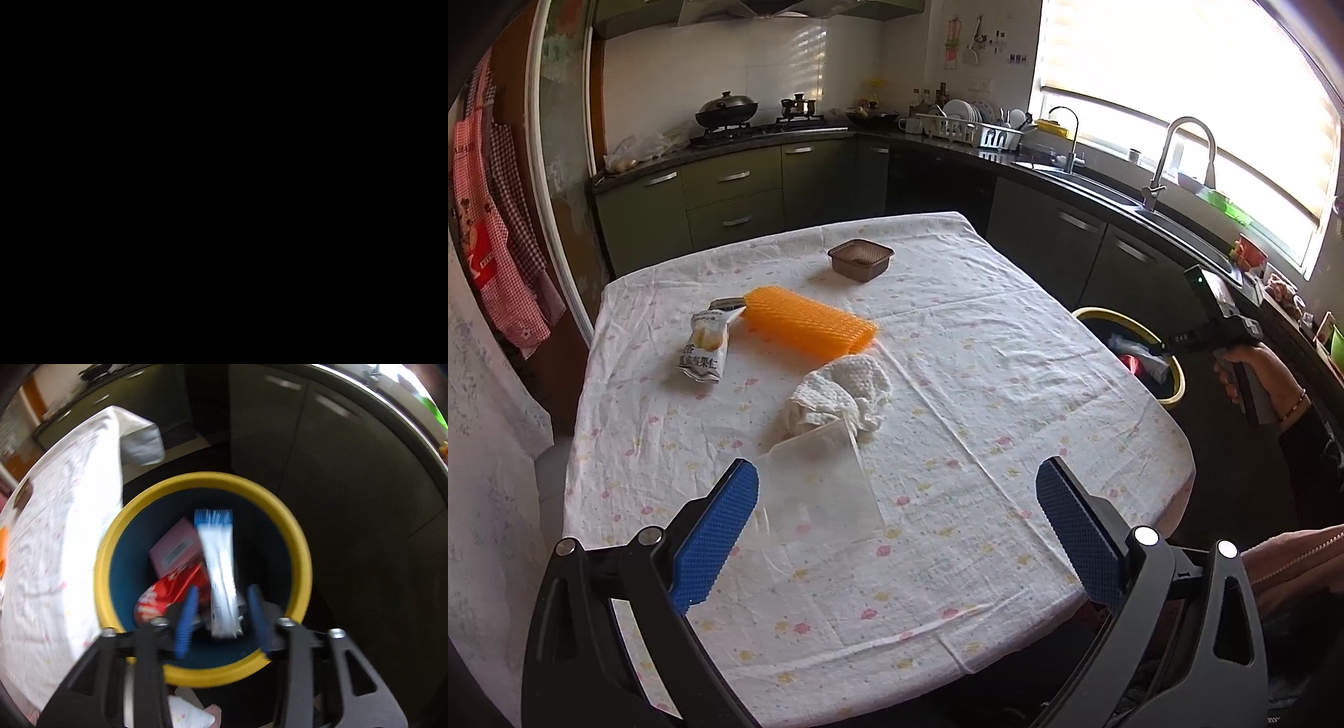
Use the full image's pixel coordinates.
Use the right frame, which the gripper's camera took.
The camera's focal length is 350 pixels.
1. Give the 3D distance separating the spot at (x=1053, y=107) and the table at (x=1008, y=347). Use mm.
1532
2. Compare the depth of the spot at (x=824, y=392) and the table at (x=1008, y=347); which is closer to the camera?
spot at (x=824, y=392)
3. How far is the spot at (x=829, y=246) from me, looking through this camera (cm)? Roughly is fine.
48
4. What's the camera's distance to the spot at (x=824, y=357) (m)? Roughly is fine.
0.31
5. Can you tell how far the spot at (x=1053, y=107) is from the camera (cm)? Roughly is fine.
111
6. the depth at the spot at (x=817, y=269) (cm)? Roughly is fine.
44
